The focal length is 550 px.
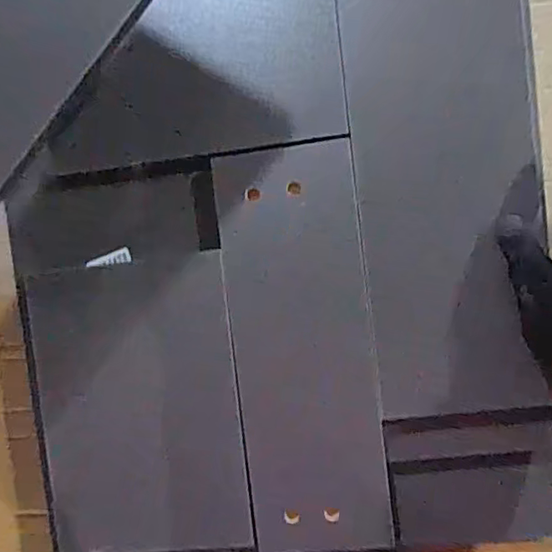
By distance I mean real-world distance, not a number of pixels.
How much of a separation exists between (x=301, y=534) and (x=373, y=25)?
0.410 meters

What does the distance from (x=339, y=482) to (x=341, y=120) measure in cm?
29.2

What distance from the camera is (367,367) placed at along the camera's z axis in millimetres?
441

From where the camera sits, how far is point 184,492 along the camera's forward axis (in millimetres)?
448

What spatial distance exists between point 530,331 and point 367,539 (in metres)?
0.208

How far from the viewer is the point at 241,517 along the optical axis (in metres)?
0.440

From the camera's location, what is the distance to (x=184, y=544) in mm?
447

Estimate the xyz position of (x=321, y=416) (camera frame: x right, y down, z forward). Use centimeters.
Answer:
(3.7, 11.7, 44.5)

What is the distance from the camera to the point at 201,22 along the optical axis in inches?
18.14

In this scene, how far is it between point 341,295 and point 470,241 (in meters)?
0.107

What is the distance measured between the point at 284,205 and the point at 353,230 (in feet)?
0.195

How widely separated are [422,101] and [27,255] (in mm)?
352

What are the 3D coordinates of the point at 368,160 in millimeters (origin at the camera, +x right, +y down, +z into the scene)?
(73, -89, 444)

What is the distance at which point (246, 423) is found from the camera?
445 millimetres

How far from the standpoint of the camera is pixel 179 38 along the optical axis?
460 mm

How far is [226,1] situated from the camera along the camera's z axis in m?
0.459

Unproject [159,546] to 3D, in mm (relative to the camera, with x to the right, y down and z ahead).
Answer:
(-101, 233, 449)

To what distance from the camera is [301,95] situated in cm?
45.6
